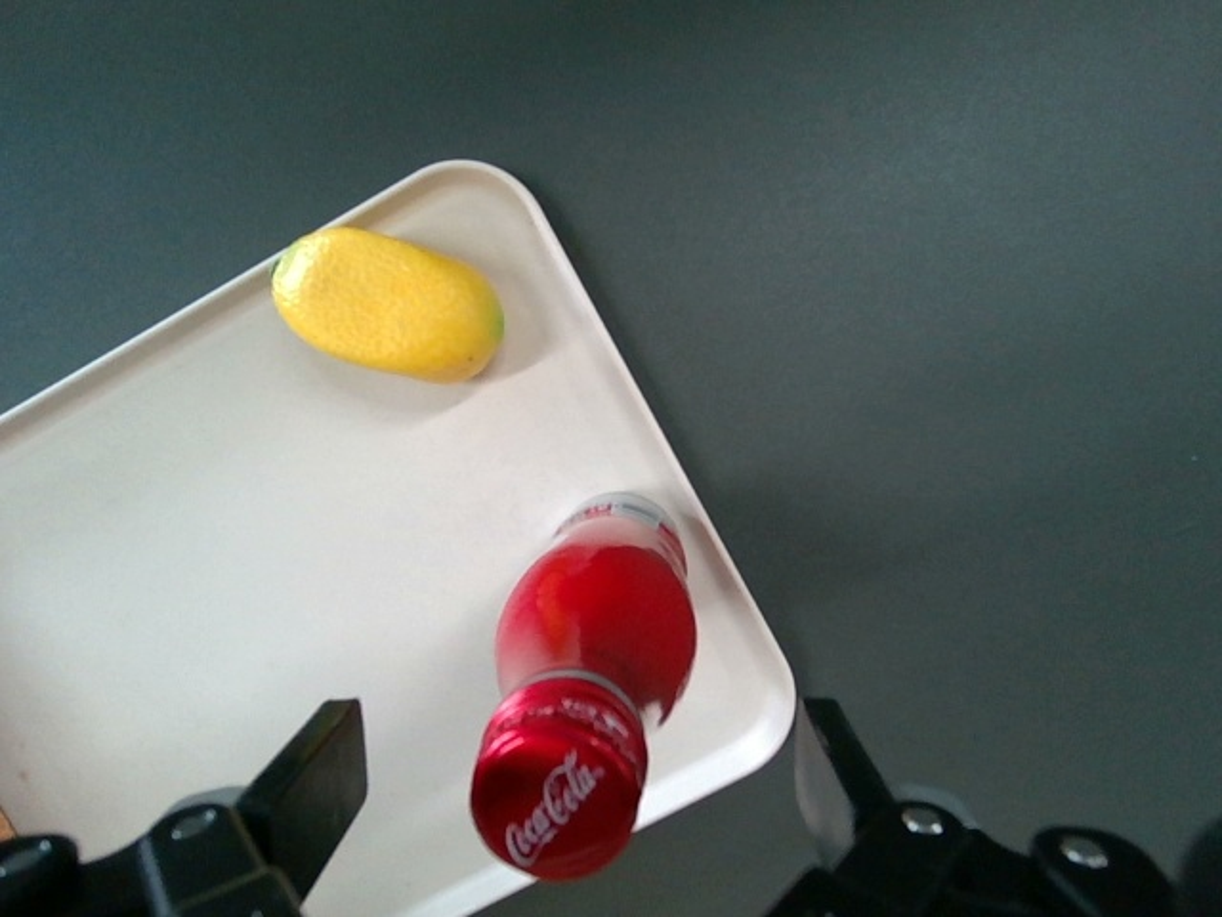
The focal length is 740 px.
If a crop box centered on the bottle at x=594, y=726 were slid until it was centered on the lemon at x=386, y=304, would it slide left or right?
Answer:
left
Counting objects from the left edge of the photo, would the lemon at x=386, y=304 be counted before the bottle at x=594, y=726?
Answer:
yes
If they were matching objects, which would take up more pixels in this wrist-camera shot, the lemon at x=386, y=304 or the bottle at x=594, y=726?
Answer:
the bottle
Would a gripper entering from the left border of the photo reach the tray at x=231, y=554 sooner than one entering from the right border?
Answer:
yes
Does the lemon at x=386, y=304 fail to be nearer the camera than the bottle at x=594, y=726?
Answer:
yes
